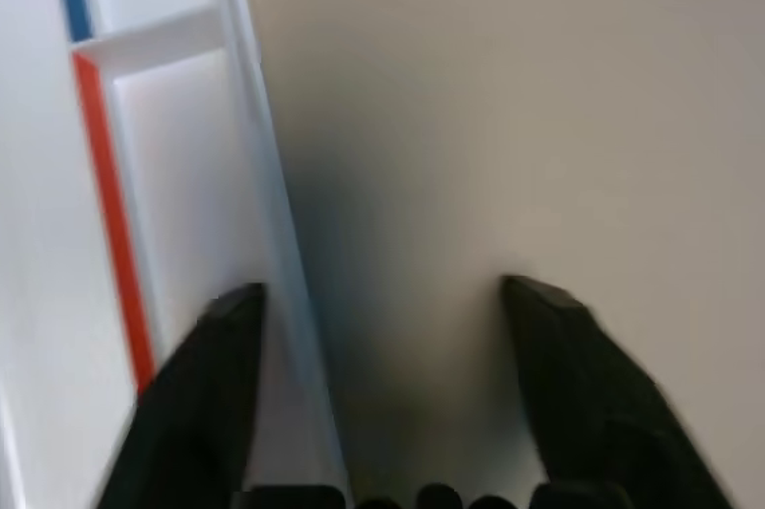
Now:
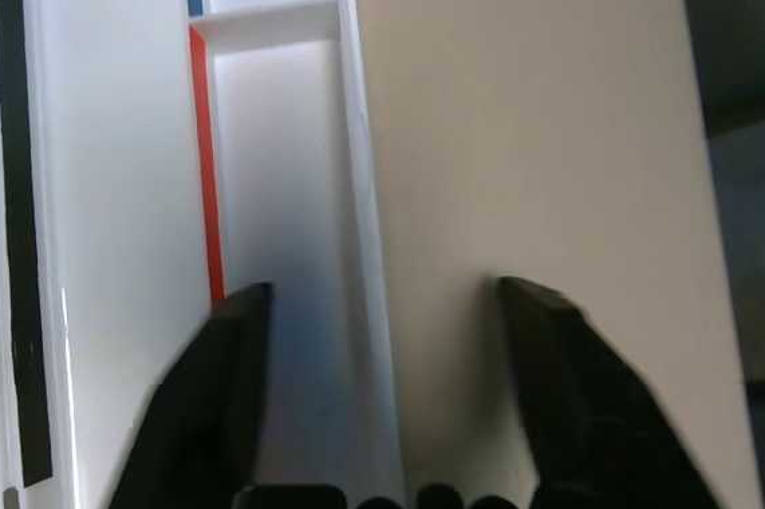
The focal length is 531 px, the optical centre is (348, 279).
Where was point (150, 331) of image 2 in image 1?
[465, 418]
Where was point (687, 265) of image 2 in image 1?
out of view
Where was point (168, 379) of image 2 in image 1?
on the gripper
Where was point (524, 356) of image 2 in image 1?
on the gripper
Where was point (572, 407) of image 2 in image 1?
on the gripper
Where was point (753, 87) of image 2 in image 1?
out of view
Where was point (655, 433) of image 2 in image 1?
on the gripper
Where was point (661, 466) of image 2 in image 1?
on the gripper
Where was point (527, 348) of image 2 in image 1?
on the gripper
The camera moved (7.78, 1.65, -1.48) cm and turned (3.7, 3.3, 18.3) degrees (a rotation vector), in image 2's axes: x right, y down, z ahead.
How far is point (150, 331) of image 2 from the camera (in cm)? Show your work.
Match in image 1: (465, 418)
Lens distortion: small
Without the rotation = (465, 418) rotated by (-3.7, -3.3, -18.3) degrees = (479, 413)
Parallax in x = 479 - 150 = 329 px
Pixels from centre = 479 - 348 = 131 px
Depth = (focal length × move right - pixels from centre × move ahead) / parallax = (531 × 7.78 - 131 × (-1.48)) / 329 = (4131.18 - (-193.88)) / 329 = 4325.06 / 329 = 13.1 cm
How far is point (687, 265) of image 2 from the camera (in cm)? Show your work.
Match in image 1: out of view, so can't triangulate
Estimated depth ≈ 13.0 cm
